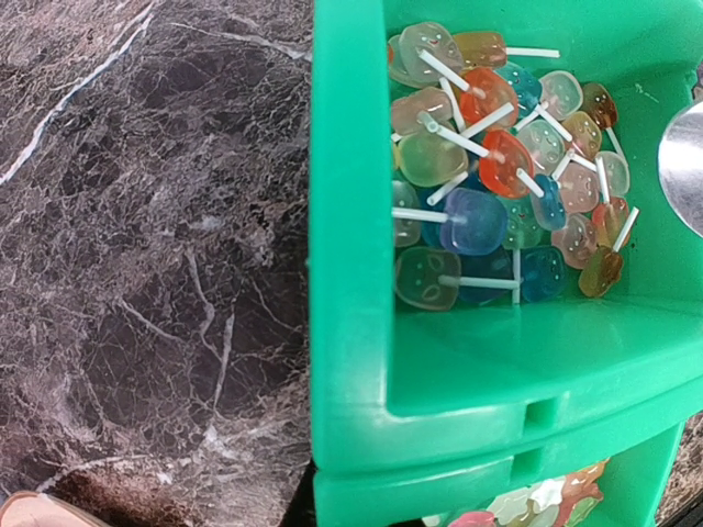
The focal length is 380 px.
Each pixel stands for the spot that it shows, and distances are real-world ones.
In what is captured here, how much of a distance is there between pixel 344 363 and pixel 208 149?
135 mm

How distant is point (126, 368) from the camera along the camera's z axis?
0.16 meters

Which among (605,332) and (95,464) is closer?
(605,332)

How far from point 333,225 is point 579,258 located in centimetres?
12.7

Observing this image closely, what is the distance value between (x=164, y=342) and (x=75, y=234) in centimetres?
7.3

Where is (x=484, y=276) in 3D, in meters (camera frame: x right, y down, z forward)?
(0.050, 0.004, 0.125)

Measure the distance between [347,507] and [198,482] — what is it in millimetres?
151

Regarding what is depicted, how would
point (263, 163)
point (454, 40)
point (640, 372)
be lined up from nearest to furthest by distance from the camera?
point (640, 372) < point (454, 40) < point (263, 163)

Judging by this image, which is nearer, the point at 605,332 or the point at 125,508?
the point at 605,332

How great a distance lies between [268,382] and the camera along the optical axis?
0.16 metres

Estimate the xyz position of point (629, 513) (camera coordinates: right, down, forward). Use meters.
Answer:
(0.144, 0.124, 0.121)

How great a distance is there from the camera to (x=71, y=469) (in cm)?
16.3

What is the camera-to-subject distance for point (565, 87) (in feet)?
0.41

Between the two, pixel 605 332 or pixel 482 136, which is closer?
pixel 605 332

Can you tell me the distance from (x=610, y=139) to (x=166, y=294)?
21.4 centimetres

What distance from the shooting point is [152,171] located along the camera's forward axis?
153 mm

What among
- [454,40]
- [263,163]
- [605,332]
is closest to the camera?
[605,332]

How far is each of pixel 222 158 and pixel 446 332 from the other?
0.12m

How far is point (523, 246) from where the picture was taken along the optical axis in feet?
0.41

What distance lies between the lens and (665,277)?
0.401ft

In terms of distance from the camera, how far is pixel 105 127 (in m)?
0.15

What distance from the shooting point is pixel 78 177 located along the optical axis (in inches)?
6.09

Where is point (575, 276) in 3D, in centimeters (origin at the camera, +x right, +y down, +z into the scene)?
(9.5, 0.5, 13.4)
